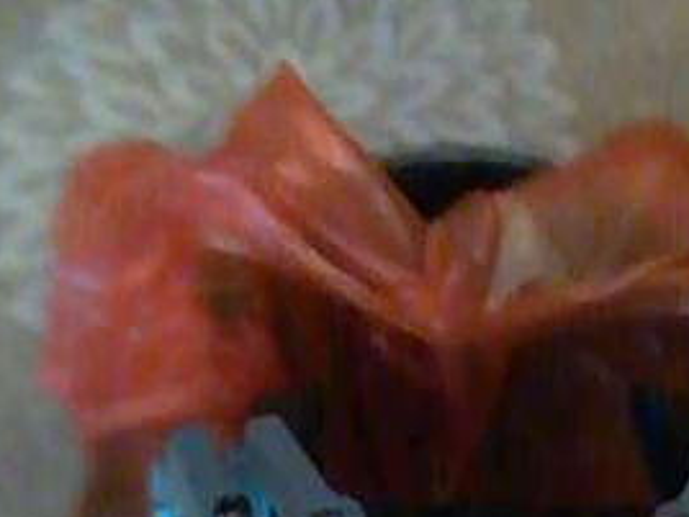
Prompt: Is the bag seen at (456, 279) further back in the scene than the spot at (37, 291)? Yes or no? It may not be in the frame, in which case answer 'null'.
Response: no

